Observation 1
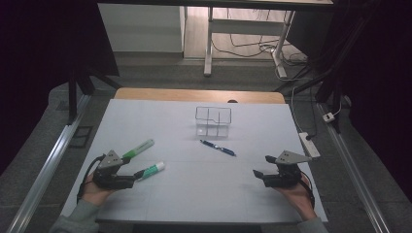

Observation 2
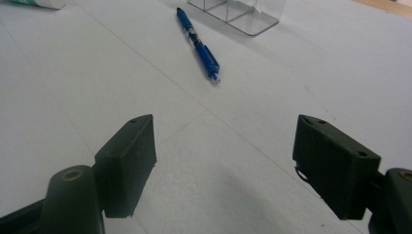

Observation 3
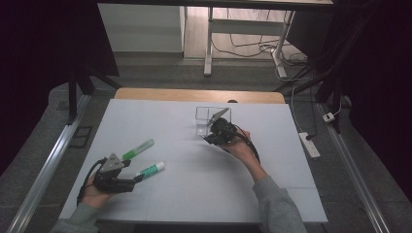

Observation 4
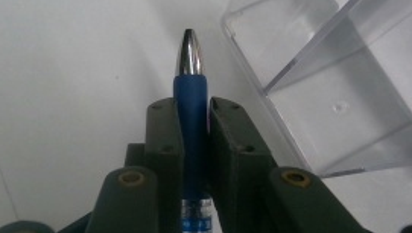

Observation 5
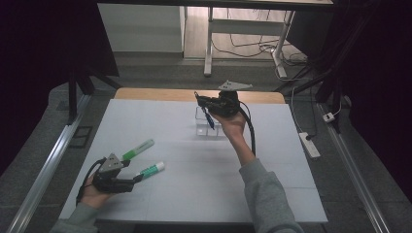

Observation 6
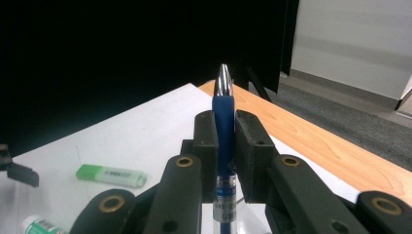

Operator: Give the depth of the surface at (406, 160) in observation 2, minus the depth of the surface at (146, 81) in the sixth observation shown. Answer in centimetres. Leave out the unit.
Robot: -86.1
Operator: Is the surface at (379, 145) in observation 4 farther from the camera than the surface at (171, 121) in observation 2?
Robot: No
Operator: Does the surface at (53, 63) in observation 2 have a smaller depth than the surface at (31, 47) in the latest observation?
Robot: Yes
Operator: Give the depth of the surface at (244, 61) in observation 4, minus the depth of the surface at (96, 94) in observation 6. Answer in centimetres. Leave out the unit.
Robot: -72.9
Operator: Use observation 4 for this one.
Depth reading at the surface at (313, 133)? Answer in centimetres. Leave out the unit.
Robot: 14.9
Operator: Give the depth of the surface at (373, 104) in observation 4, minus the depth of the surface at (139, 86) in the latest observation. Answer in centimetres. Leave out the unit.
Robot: -84.8
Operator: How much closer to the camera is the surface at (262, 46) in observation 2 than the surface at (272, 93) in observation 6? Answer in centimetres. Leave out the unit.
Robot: 142.8
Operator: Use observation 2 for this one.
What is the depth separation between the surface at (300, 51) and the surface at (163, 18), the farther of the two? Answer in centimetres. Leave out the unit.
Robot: 4.3
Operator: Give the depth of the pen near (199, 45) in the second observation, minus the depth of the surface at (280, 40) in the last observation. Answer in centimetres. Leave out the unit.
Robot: -100.4
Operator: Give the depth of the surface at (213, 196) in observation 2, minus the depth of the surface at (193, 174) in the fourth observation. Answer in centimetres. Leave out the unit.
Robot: 4.6
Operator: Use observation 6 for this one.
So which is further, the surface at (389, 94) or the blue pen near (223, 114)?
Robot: surface at (389, 94)
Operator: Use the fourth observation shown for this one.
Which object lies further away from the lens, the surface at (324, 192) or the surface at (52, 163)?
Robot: surface at (52, 163)
